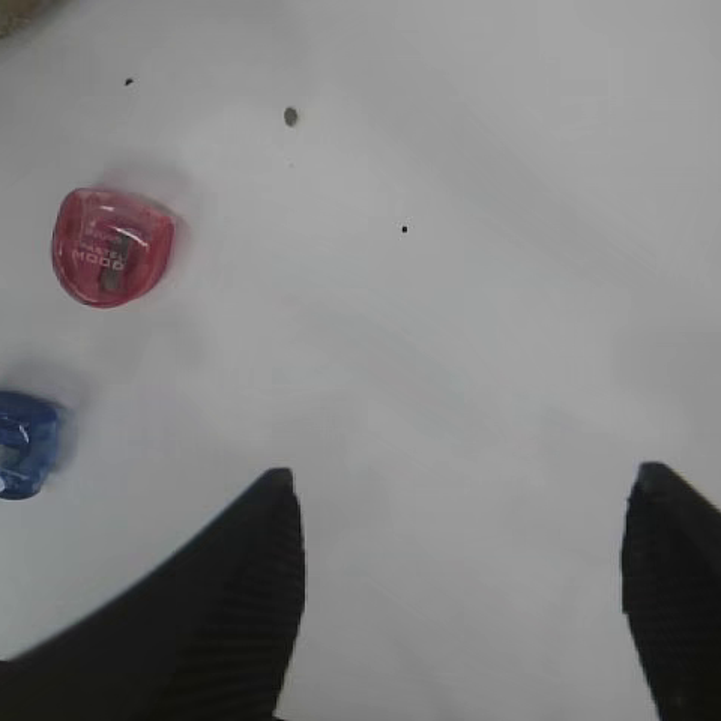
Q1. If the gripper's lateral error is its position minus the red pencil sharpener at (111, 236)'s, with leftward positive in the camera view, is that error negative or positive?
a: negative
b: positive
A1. a

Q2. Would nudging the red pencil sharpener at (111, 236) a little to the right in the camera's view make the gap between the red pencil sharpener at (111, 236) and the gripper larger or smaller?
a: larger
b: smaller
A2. b

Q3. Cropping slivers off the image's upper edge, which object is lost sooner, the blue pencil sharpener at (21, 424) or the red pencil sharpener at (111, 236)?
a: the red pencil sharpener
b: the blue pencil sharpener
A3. a

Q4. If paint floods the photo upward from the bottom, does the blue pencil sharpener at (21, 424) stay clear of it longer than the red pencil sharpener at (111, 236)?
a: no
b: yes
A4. a

